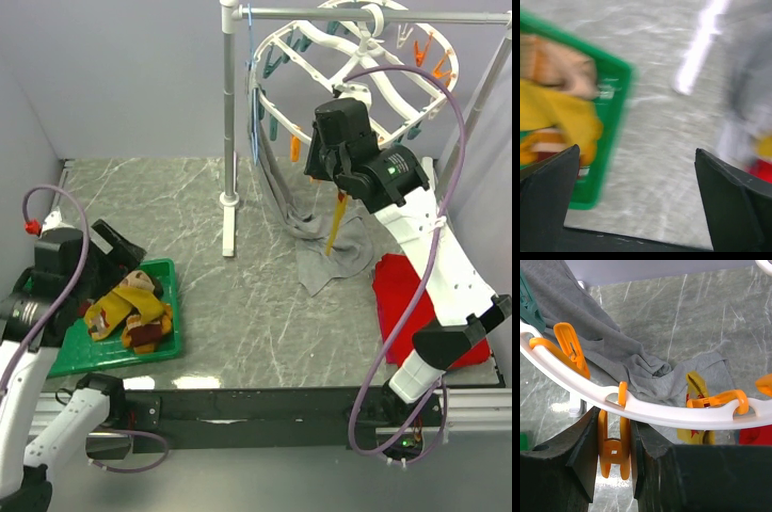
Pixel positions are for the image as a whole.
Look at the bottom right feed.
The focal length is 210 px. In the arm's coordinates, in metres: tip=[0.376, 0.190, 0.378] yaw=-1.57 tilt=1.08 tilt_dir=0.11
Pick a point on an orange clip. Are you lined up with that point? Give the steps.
Orange clip: at (614, 454)
Spot straight below the gripper: (614, 410)
Offset right in the image ~ 0.005 m
Offset up in the image ~ -0.028 m
Image right, in the arm's axes = (cos(yaw), sin(yaw)) = (cos(-1.57), sin(-1.57)) = (0.001, -1.000)
Image up, in the arm's axes = (-sin(yaw), cos(yaw)) = (1.000, 0.001)
Move = offset right * image right + offset up * image up = 0.005 * (0.001, -1.000) + (-0.028) * (1.000, 0.001) = (-0.028, -0.005) m
Target = tip + move = (0.376, 0.190) + (-0.028, -0.005) = (0.348, 0.185) m
Distance to move = sqrt((-0.028)**2 + (-0.005)**2) = 0.028 m
Lined up (within 0.02 m)? 0.028 >= 0.02, so no
